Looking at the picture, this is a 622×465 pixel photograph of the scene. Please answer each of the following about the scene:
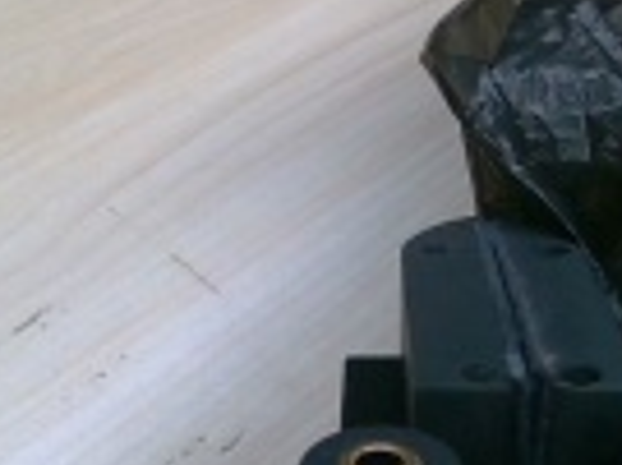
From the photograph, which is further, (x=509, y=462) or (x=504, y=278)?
(x=504, y=278)

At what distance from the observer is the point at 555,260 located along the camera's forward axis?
0.109 metres

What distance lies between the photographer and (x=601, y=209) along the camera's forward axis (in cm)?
12.5

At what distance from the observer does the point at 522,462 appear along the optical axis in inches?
3.20

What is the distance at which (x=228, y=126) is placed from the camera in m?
0.338

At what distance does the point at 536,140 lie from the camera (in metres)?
0.131

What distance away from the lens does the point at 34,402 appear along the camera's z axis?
0.262 metres

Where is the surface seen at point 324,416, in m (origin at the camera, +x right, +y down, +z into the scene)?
(0.004, 0.049, 0.268)

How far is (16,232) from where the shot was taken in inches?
11.75

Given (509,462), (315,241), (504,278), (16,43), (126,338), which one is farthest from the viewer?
(16,43)

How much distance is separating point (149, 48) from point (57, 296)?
113mm

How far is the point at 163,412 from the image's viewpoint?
26.4cm

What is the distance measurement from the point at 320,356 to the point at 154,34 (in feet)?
0.484

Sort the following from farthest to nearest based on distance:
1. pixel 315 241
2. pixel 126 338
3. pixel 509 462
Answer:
1. pixel 315 241
2. pixel 126 338
3. pixel 509 462

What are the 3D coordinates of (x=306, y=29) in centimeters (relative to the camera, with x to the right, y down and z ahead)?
(-0.1, -7.6, 37.7)

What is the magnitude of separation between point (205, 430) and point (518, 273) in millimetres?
171

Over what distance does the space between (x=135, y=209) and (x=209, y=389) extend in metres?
0.068

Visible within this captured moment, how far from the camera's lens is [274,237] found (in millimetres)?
308

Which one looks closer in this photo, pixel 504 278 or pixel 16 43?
pixel 504 278

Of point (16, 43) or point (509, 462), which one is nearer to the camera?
point (509, 462)

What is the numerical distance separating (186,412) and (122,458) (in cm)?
2.0

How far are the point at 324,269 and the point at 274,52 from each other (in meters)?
0.102

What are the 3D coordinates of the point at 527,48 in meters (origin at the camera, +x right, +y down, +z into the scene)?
(0.030, -0.025, 0.137)
